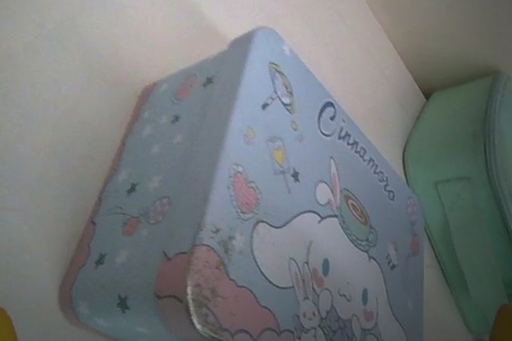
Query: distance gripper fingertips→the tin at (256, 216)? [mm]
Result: 75 millimetres
